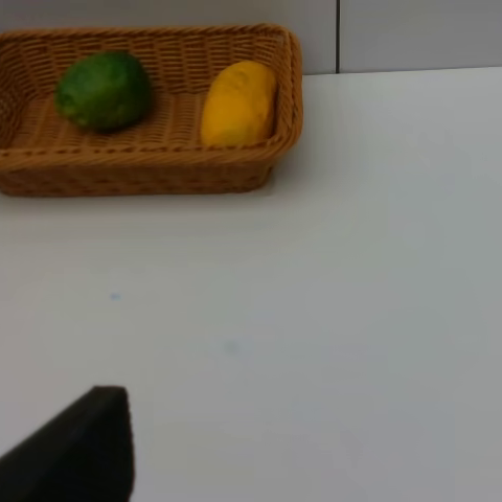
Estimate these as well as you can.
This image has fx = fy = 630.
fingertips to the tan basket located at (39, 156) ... 0.43 m
